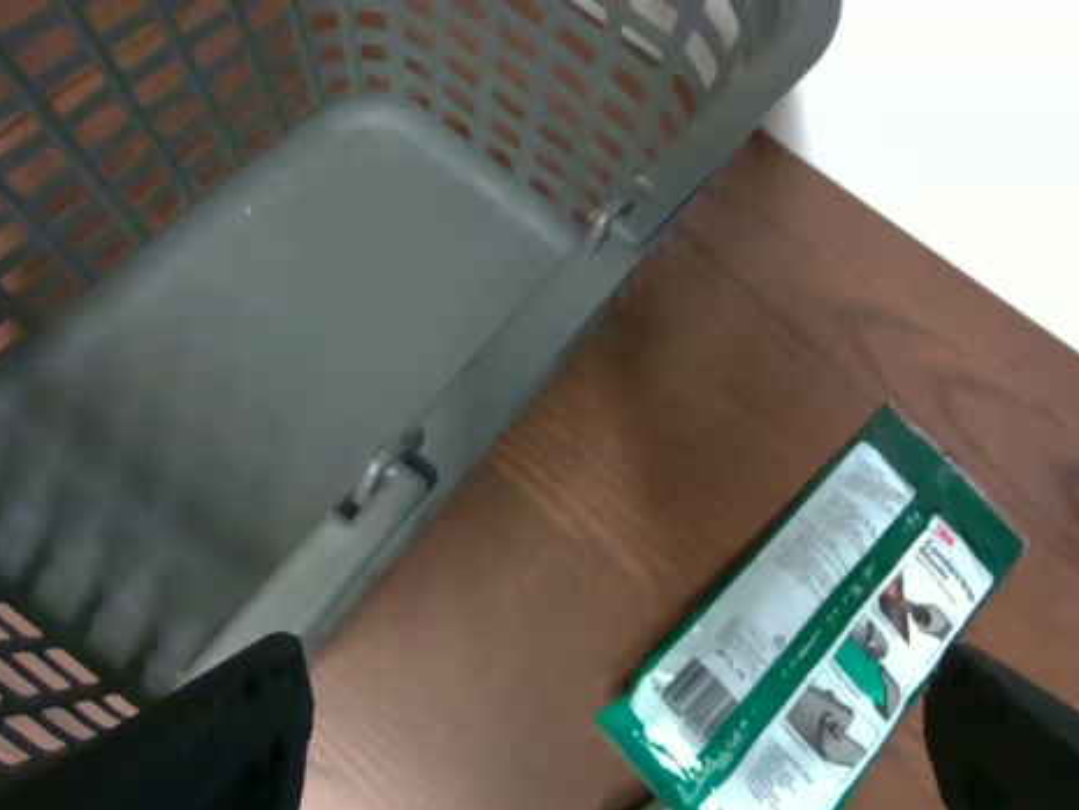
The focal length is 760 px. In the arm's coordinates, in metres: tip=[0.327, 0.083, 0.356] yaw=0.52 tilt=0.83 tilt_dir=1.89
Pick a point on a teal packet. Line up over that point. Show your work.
Teal packet: at (764, 706)
Going straight down, the gripper lands at: (489, 694)
Offset right in the image ≈ 0.154 m
Offset up in the image ≈ -0.005 m
Image right, in the arm's axes = (cos(yaw), sin(yaw)) = (cos(0.52), sin(0.52)) = (0.868, 0.497)
Image up, in the arm's axes = (-sin(yaw), cos(yaw)) = (-0.497, 0.868)
Move = offset right × image right + offset up × image up = 0.154 × (0.868, 0.497) + (-0.005) × (-0.497, 0.868) = (0.136, 0.072) m
Goal = tip + move = (0.327, 0.083) + (0.136, 0.072) = (0.463, 0.155) m
Length of the move = √(0.136² + 0.072²) = 0.154 m
Lined up already (within 0.02 m)? 0.154 ≥ 0.02, so no
